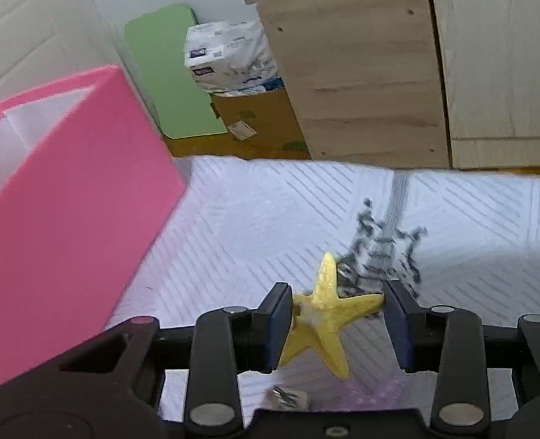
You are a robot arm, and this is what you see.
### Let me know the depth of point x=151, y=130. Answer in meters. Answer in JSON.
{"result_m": 0.269}

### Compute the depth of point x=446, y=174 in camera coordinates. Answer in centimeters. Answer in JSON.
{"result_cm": 23.0}

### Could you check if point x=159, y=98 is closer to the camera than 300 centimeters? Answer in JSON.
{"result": true}

